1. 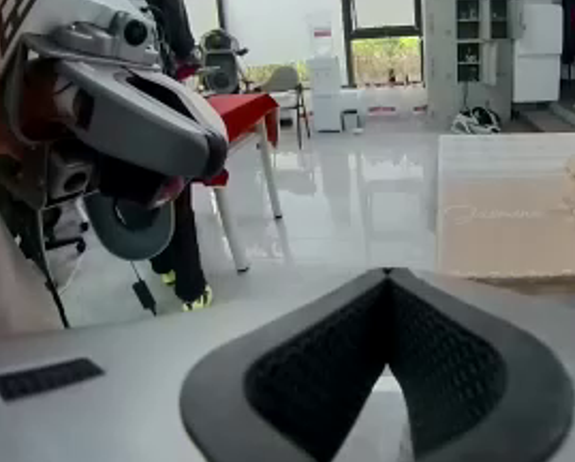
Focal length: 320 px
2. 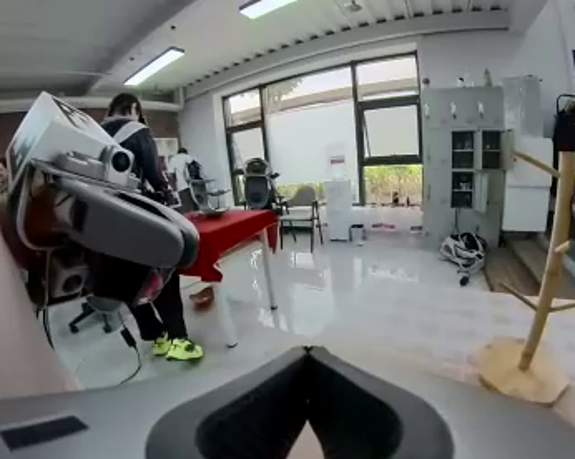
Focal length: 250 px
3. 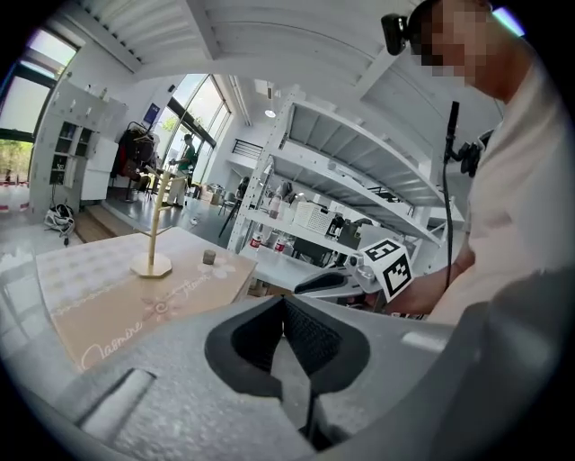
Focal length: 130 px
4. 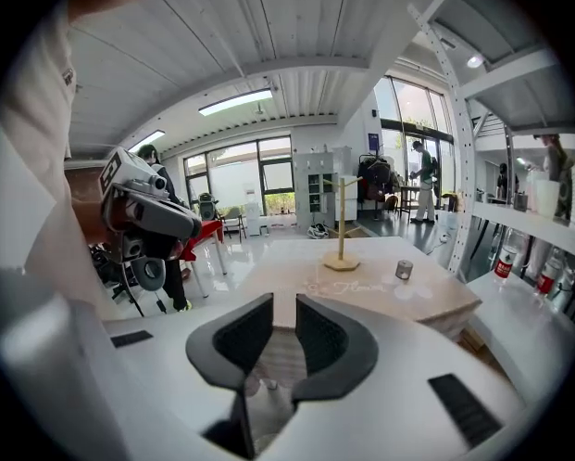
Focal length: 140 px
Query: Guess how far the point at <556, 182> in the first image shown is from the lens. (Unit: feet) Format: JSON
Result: {"answer_ft": 1.6}
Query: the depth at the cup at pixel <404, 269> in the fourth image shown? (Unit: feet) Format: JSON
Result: {"answer_ft": 1.2}
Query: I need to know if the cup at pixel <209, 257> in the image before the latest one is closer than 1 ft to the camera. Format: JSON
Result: {"answer": false}
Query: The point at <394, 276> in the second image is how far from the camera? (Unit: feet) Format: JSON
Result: {"answer_ft": 7.2}
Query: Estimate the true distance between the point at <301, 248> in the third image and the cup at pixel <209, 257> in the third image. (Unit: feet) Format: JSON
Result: {"answer_ft": 4.0}
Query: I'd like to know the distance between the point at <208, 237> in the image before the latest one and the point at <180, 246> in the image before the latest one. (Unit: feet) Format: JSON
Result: {"answer_ft": 5.4}
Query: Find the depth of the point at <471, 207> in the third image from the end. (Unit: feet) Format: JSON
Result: {"answer_ft": 7.7}
